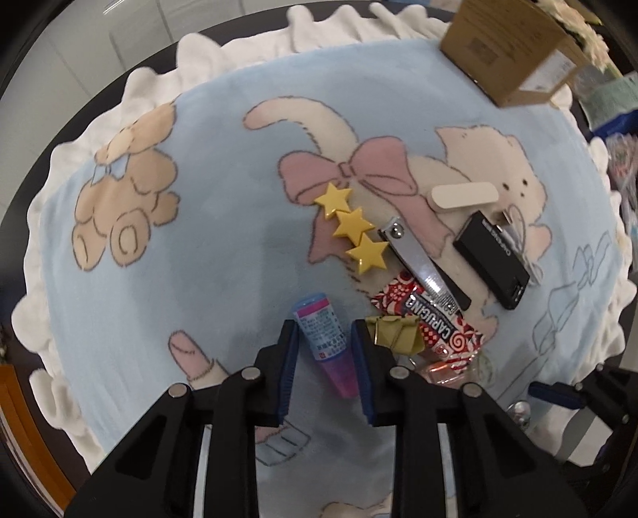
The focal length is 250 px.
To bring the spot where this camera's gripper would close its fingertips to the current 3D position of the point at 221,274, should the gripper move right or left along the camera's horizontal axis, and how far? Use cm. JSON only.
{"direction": "left", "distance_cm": 5.1}

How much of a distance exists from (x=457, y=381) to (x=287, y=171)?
152mm

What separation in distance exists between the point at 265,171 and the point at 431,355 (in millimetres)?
130

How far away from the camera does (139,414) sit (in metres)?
0.091

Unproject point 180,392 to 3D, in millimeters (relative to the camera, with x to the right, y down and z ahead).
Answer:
(-47, 42, 62)

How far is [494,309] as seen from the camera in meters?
0.124

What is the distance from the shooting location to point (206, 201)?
0.120 meters

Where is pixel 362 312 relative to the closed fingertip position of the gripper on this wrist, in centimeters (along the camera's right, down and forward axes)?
(1.9, -1.1, -1.3)

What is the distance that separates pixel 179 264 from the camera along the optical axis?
0.367 ft

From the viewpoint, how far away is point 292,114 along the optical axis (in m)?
0.135

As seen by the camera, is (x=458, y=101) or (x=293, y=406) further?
(x=458, y=101)

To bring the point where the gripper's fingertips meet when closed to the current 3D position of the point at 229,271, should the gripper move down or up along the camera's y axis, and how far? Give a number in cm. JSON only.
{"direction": "up", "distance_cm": 3.1}

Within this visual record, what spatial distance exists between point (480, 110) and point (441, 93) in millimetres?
41

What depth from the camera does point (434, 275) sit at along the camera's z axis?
4.65 inches

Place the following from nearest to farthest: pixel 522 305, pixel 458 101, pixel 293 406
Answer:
pixel 293 406 < pixel 522 305 < pixel 458 101

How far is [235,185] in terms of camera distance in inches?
4.85

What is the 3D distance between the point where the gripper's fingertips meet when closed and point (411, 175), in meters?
0.102

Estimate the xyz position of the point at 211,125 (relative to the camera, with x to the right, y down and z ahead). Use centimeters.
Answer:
(-7.3, -8.9, 12.8)

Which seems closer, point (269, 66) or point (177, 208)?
point (177, 208)

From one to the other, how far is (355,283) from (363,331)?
0.092 feet

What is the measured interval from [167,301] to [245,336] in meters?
0.046

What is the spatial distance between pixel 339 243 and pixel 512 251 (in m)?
0.116

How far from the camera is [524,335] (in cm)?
12.2

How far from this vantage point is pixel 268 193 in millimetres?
124

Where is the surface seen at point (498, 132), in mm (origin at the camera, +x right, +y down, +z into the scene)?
(151, -115, 150)

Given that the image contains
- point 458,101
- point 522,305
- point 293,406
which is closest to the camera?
point 293,406

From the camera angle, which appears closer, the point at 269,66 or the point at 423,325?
the point at 423,325
